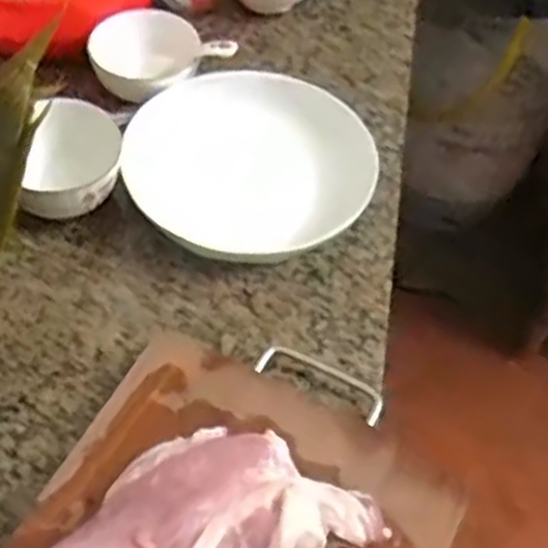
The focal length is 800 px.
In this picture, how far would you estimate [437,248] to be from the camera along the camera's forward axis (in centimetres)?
175.0

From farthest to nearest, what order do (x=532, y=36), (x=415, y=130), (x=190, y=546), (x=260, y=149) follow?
1. (x=415, y=130)
2. (x=532, y=36)
3. (x=260, y=149)
4. (x=190, y=546)

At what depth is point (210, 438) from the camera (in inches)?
21.56

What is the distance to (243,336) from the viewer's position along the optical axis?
2.149 ft

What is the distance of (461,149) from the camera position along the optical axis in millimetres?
1597

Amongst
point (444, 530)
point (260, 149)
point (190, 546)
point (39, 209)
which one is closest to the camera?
point (190, 546)

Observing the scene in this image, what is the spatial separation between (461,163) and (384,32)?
0.736 meters

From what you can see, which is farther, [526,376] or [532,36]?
[526,376]

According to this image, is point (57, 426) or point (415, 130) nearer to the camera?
point (57, 426)

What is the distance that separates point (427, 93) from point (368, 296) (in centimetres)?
92.0

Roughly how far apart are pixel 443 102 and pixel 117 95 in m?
0.859

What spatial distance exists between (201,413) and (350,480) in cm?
11.7

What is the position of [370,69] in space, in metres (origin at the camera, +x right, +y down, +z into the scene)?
(0.100, -0.215, 0.877)

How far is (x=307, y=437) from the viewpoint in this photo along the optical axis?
57.0 cm

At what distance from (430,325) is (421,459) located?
289mm

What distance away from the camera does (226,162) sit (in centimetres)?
80.6

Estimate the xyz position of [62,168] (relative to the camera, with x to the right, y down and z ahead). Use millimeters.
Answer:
(-189, -94, 706)

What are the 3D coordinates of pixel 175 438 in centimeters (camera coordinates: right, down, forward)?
(-6.9, 11.6, 55.0)

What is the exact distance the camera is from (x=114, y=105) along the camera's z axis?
83.0 centimetres

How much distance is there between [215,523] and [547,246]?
1.355m

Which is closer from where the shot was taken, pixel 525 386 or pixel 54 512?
pixel 54 512

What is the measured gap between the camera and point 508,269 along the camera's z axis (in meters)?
1.742

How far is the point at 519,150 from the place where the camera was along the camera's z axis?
157.6 cm
